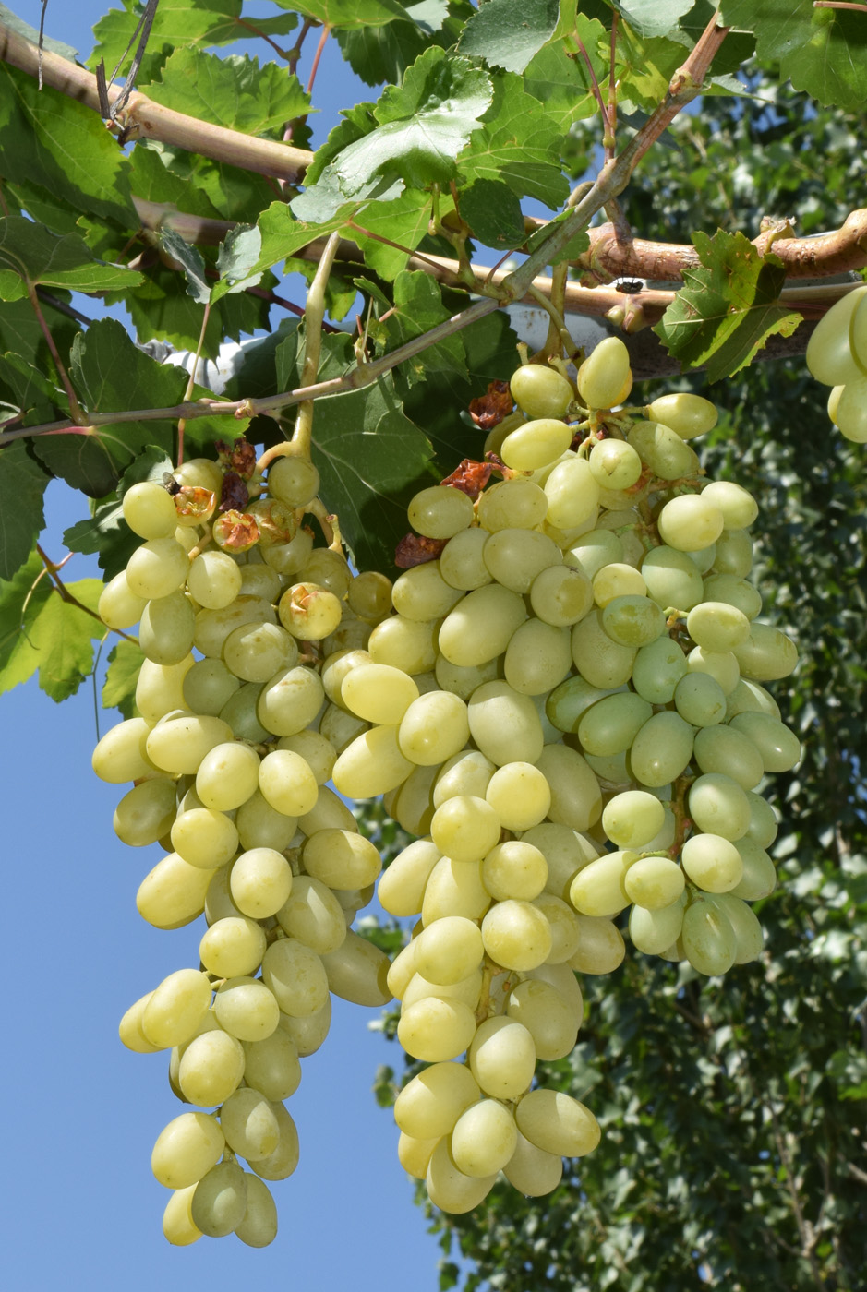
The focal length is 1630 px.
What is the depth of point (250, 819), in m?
0.461
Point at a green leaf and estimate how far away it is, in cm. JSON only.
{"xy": [362, 452], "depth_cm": 54.5}
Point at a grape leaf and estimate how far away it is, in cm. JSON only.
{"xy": [403, 136], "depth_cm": 44.3}
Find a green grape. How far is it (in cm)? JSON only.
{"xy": [570, 787], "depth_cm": 45.1}
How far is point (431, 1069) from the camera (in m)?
0.427
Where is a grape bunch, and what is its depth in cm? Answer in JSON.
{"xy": [562, 752], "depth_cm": 45.8}
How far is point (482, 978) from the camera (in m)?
0.442
